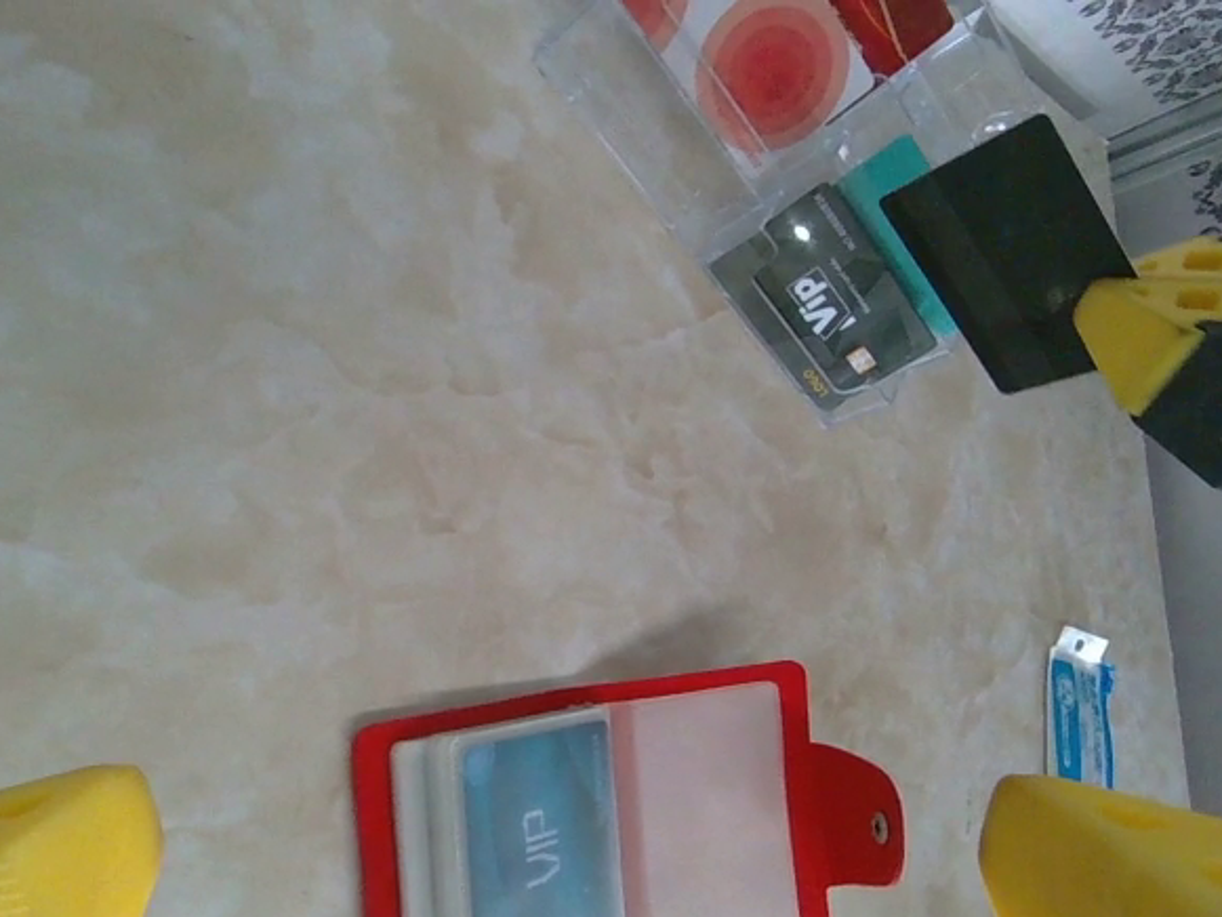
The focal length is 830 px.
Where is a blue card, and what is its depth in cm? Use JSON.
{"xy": [535, 852], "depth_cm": 23.4}
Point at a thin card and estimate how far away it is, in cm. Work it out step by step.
Position in the image: (1010, 242)
Endpoints: (961, 155), (1082, 372)
Apparent size = sqrt((1082 - 961)^2 + (372 - 155)^2) = 248 px
Real size: about 7.9 cm
Distance from the camera = focal length * real size / apparent size = 830 * 7.9 / 248 = 26.4 cm
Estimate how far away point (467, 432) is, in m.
0.26
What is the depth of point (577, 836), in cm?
24.4
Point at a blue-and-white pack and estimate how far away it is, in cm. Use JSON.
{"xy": [1084, 714], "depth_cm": 49.2}
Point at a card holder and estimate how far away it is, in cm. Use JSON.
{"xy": [711, 844], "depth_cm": 27.3}
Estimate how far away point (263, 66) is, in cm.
23.1
